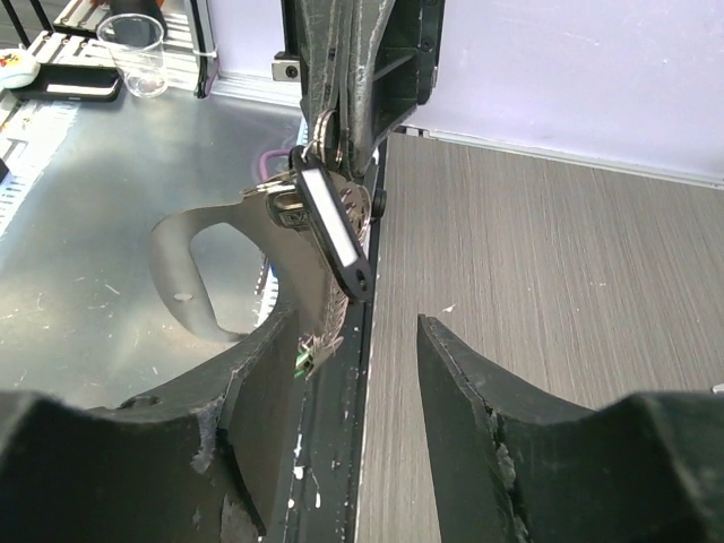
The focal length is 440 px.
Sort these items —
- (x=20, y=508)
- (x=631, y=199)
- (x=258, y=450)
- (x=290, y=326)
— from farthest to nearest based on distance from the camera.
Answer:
(x=631, y=199), (x=290, y=326), (x=258, y=450), (x=20, y=508)

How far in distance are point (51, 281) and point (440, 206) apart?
525 mm

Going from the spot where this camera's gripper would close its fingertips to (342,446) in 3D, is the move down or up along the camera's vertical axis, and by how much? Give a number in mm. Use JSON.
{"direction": "down", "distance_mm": 172}

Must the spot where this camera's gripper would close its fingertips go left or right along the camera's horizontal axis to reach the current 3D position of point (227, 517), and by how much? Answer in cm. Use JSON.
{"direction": "left", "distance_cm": 2.1}

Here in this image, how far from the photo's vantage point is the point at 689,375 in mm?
583

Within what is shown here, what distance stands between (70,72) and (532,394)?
85.3 centimetres

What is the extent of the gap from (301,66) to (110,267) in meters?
0.459

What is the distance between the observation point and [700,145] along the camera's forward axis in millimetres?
798

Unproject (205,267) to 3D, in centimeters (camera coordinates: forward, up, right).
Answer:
(56.3, 0.4, -20.2)

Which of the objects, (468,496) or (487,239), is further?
(487,239)

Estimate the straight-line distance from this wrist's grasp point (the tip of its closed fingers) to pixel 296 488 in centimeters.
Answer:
37.1

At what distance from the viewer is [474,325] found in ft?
1.894

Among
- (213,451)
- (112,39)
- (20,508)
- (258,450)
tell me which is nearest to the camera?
(20,508)

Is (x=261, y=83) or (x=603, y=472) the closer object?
(x=603, y=472)

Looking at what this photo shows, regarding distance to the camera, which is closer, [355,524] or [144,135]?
[355,524]

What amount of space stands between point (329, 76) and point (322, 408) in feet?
1.357

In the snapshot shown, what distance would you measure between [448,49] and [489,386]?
2.335ft

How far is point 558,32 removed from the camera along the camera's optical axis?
0.650 meters

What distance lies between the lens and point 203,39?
678 millimetres

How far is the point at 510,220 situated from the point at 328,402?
39.1cm

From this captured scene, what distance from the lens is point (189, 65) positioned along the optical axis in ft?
2.459

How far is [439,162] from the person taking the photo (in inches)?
28.32

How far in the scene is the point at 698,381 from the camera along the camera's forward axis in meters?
0.580

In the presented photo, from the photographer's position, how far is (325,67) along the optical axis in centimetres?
14.7

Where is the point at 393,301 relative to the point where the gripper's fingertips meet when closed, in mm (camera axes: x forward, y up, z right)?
(429, -22, 41)

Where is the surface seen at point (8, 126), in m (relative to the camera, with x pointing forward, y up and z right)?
(0.635, 0.210, -0.514)

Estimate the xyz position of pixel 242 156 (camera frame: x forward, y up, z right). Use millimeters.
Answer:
(666, 172, -182)
